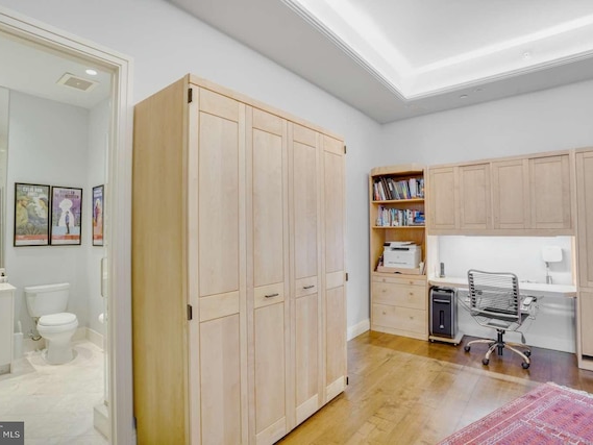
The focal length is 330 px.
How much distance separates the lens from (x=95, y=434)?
7.09 ft

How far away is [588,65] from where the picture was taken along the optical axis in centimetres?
323

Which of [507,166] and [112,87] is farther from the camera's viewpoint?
[507,166]

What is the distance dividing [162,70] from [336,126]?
224 cm

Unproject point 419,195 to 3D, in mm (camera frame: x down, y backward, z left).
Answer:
(-347, -4259, -1571)

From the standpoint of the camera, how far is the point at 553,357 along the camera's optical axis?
3521 millimetres

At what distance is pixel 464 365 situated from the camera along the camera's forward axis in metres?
3.33

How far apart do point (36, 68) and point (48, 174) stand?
1298 mm

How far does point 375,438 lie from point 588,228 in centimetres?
287

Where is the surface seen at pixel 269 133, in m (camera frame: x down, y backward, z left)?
(-0.56, -2.09, 0.17)

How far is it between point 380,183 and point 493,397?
8.63 feet

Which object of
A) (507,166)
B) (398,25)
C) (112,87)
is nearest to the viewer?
(112,87)

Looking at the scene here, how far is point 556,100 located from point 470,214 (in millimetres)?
1505

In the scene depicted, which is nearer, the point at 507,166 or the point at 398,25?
the point at 398,25

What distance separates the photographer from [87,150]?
163 inches

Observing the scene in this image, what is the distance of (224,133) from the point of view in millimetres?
1790

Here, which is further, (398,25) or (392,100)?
(392,100)

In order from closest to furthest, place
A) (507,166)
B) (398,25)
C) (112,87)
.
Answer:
(112,87), (398,25), (507,166)

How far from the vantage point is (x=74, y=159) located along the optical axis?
13.2ft

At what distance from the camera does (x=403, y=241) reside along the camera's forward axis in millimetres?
4612

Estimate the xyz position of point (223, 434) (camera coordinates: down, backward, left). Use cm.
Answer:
(113, -174, 39)

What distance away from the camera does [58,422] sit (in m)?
2.29

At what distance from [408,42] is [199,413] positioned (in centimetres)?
366
